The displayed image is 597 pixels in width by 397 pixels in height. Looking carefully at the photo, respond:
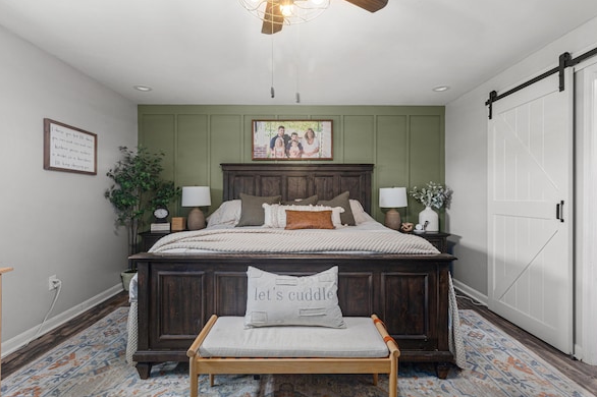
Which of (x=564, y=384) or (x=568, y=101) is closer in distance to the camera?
(x=564, y=384)

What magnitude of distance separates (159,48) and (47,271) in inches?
86.9

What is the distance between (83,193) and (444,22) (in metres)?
3.69

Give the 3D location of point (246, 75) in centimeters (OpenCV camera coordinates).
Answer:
(-56, -130, 354)

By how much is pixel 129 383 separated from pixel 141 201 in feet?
9.52

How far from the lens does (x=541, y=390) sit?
202 centimetres

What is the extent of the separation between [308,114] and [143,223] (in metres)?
2.74

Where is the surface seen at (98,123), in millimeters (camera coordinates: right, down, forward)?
(-2246, -840, 3745)

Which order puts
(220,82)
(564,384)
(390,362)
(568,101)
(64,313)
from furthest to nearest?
1. (220,82)
2. (64,313)
3. (568,101)
4. (564,384)
5. (390,362)

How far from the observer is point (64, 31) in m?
2.60

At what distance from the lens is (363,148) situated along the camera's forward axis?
15.3ft

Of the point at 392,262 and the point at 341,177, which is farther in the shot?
the point at 341,177

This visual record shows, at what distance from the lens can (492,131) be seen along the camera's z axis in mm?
3504

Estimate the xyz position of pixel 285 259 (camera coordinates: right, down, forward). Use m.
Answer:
(-0.08, 0.40, 2.19)

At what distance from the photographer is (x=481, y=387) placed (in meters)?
2.06

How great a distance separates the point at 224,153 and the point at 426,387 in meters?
3.67

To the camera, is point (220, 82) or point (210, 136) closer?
point (220, 82)

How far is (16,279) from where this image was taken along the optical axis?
2633 millimetres

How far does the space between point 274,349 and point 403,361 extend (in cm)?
101

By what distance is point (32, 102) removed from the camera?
9.19ft

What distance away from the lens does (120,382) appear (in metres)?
2.13

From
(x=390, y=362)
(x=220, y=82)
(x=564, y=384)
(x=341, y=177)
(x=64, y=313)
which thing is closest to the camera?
(x=390, y=362)

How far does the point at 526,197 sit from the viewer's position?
300 cm
